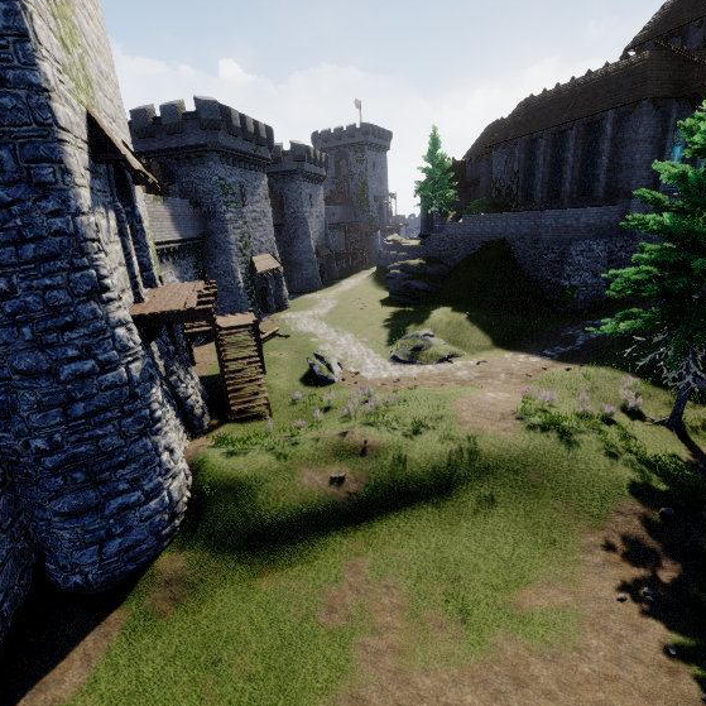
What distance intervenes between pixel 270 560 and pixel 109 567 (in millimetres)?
3699

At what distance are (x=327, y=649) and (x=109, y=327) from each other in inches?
327

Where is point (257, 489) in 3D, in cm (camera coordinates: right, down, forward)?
(-275, 391, 1149)

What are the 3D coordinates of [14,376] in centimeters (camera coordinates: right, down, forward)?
(-707, 50, 835)

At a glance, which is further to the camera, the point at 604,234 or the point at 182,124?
the point at 182,124

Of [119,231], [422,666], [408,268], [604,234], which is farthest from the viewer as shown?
[408,268]

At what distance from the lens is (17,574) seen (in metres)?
9.01

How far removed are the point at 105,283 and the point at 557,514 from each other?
12.7 meters

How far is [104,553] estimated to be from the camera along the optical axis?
30.0 feet

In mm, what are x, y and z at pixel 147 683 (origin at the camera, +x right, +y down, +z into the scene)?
(-3975, 6385, 7648)

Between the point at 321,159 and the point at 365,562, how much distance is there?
54.0 m

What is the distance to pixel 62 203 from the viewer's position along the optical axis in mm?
8268

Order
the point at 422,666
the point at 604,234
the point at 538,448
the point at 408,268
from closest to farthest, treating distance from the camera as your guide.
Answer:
the point at 422,666
the point at 538,448
the point at 604,234
the point at 408,268

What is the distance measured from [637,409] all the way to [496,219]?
2199 centimetres

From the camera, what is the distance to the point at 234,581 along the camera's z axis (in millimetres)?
9795

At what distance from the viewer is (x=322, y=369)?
72.4 feet

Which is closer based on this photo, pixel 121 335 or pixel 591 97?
pixel 121 335

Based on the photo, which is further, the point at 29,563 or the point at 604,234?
the point at 604,234

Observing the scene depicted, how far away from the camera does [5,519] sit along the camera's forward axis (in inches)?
353

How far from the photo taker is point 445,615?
343 inches

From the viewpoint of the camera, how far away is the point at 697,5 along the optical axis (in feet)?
97.5

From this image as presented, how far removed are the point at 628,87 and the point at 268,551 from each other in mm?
33586

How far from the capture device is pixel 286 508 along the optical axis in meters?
11.2
